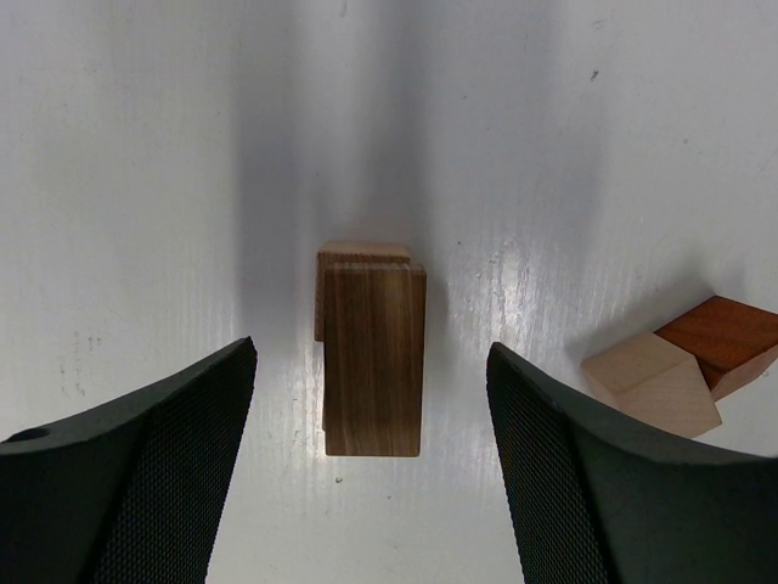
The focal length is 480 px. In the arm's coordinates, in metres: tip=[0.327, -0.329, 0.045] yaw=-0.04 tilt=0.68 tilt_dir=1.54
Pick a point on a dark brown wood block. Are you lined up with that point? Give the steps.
Dark brown wood block: at (373, 301)
Spot straight below the gripper: (368, 351)
Offset right in the picture ≈ 0.001 m
Offset up in the picture ≈ 0.019 m
Picture right, in the arm's axes = (cos(yaw), sin(yaw)) = (cos(-0.04), sin(-0.04)) = (0.999, -0.040)
Picture up, in the arm's axes = (-sin(yaw), cos(yaw)) = (0.040, 0.999)
Move = offset right × picture right + offset up × picture up = 0.001 × (0.999, -0.040) + 0.019 × (0.040, 0.999) = (0.002, 0.019) m
New position = tip + move = (0.327, -0.329) + (0.002, 0.019) = (0.329, -0.310) m
Length of the move = √(0.002² + 0.019²) = 0.019 m
Lined up (within 0.02 m)? 0.019 < 0.02, so yes
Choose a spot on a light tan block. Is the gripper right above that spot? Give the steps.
Light tan block: at (647, 377)
Spot straight below the gripper: (368, 351)
Offset right in the picture ≈ 0.095 m
Offset up in the picture ≈ -0.011 m
Picture right, in the arm's axes = (cos(yaw), sin(yaw)) = (cos(-0.04), sin(-0.04)) = (0.999, -0.040)
Picture up, in the arm's axes = (-sin(yaw), cos(yaw)) = (0.040, 0.999)
Move = offset right × picture right + offset up × picture up = 0.095 × (0.999, -0.040) + (-0.011) × (0.040, 0.999) = (0.094, -0.015) m
New position = tip + move = (0.327, -0.329) + (0.094, -0.015) = (0.421, -0.344) m
Length of the move = √(0.094² + (-0.015)²) = 0.095 m
Lined up (within 0.02 m)? 0.095 ≥ 0.02, so no
